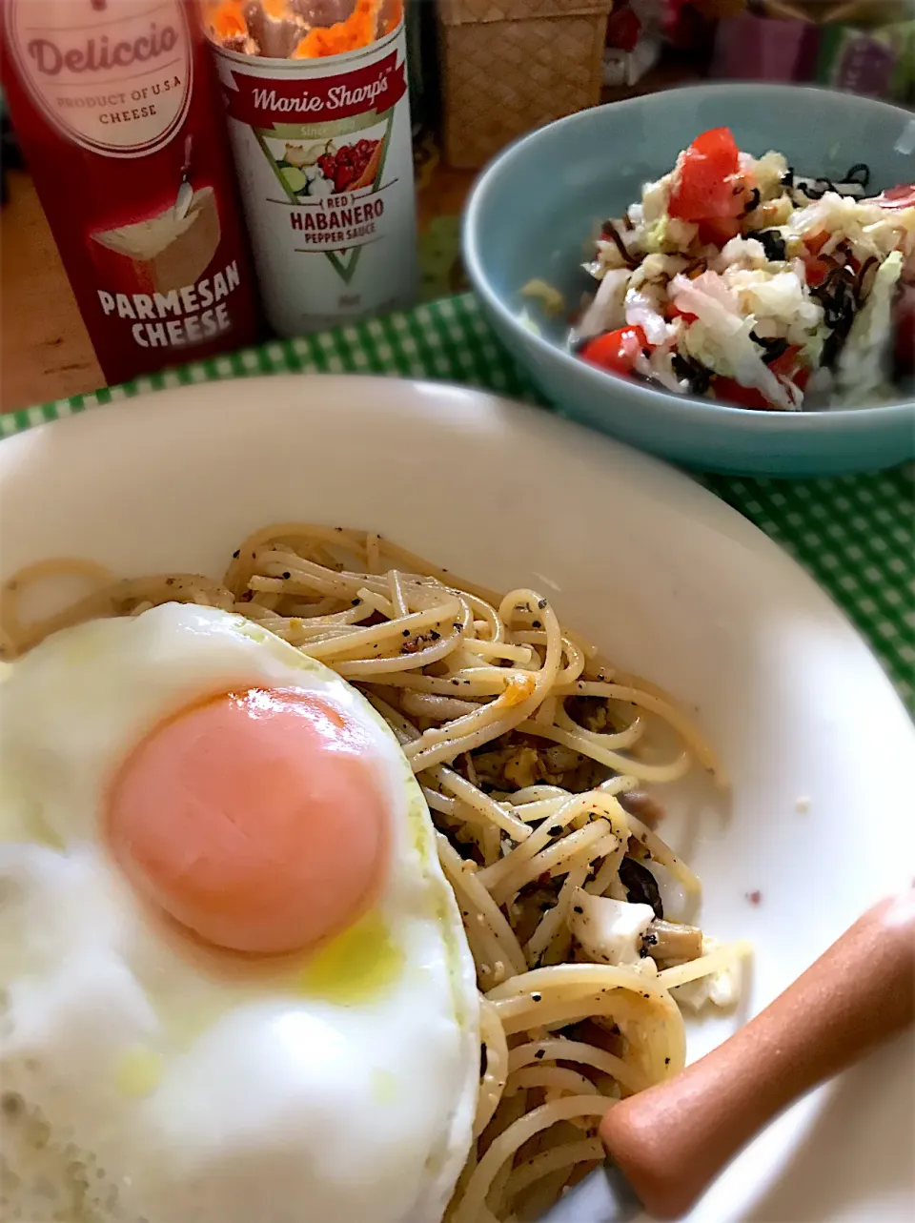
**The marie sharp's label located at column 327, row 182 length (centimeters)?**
6 centimeters.

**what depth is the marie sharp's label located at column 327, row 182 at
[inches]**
14 inches.

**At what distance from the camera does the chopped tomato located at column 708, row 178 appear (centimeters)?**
35 centimeters.

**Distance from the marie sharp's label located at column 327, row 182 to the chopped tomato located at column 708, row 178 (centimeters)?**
9 centimeters.

